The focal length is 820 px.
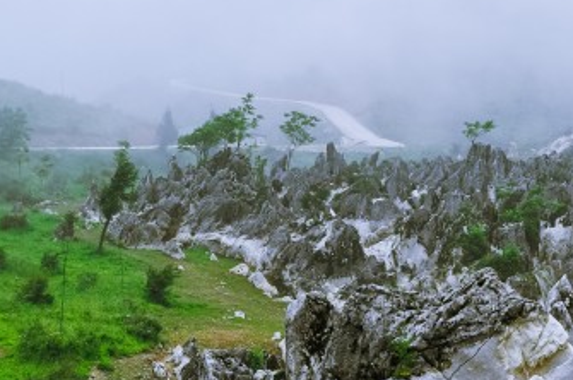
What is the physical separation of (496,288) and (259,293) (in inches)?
2212

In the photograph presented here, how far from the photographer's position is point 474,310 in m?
21.2

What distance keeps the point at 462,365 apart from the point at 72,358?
108 feet

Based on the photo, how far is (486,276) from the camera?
22.9 m

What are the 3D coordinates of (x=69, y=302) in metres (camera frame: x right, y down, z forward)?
(-15.60, 8.31, 61.68)

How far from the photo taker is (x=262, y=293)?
77680mm

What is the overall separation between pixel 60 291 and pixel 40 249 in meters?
17.3

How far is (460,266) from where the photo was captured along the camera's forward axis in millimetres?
77317

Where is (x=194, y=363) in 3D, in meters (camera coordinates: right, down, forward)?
(-5.30, 10.17, 48.12)

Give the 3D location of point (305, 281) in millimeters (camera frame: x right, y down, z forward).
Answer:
(1849, 8589, 76370)

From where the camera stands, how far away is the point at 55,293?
6381cm

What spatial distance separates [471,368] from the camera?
20.4 meters

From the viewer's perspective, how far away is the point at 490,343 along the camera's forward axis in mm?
20525

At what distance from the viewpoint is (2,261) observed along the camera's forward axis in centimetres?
7131

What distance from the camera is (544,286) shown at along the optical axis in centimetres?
6717

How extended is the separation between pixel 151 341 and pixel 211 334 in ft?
15.9
